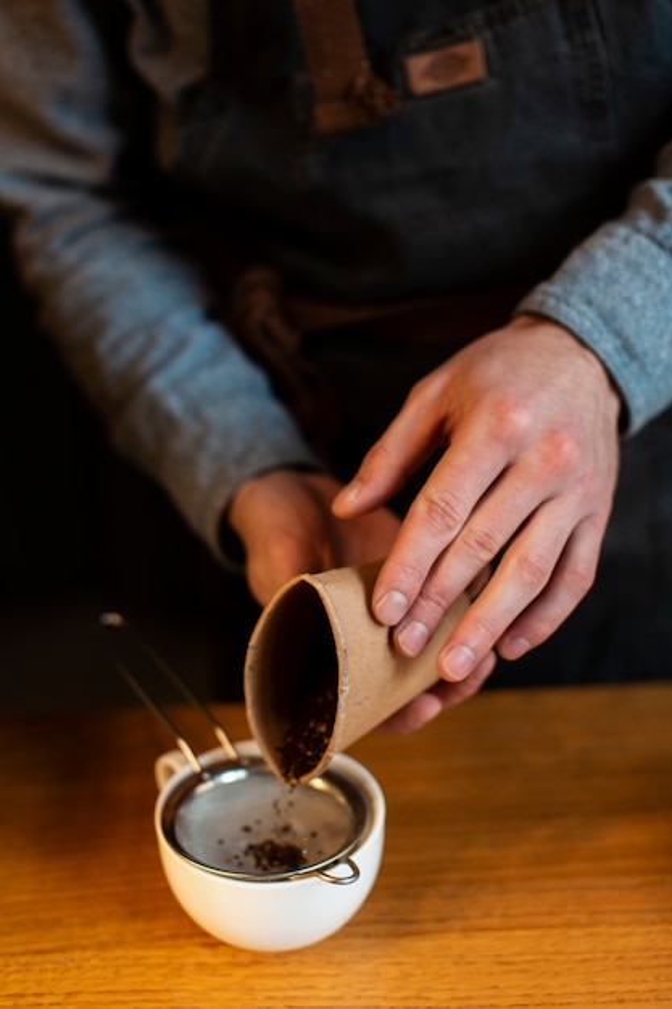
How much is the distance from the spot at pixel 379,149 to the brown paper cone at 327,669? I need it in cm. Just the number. 27.6
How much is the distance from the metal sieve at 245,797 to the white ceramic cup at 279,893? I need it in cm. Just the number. 7.8
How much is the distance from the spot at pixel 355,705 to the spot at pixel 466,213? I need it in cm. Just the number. 30.6
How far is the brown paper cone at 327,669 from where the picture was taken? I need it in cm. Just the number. 75.3
